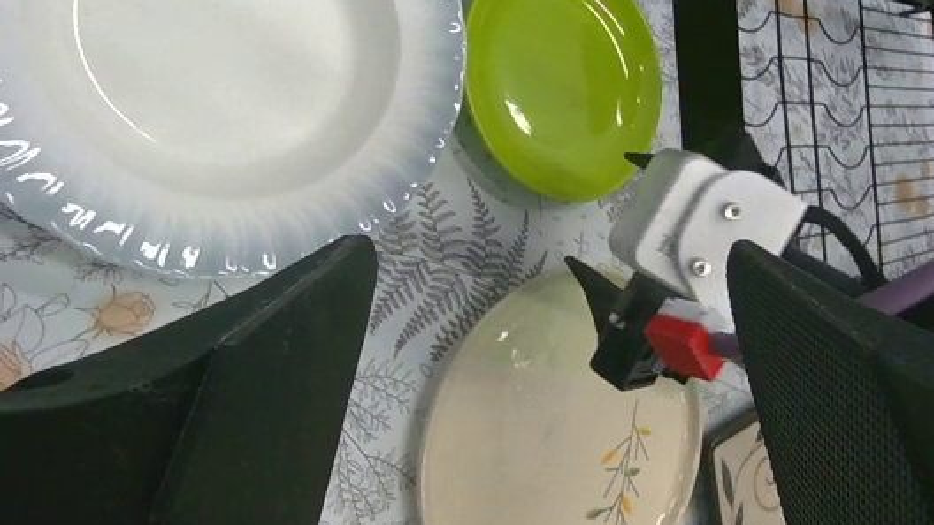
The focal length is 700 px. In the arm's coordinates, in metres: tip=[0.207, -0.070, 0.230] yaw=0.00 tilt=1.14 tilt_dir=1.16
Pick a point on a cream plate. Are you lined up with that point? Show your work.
Cream plate: pixel (559, 476)
Going straight down, the gripper lands at: (269, 252)
Error right in the picture ≈ 0.179 m
Error up in the picture ≈ -0.130 m
Picture right, in the arm's axes = (cos(yaw), sin(yaw)) = (cos(0.00), sin(0.00)) = (1.000, 0.000)
Picture up, in the arm's axes = (-sin(yaw), cos(yaw)) = (0.000, 1.000)
Move = error right · picture right + error up · picture up = 0.179 · (1.000, 0.000) + (-0.130) · (0.000, 1.000) = (0.179, -0.130) m
Goal = tip + move = (0.207, -0.070) + (0.179, -0.130) = (0.386, -0.200) m
Length of the move = √(0.179² + (-0.130)²) = 0.221 m
Lined up (within 0.02 m)? 0.221 ≥ 0.02, so no
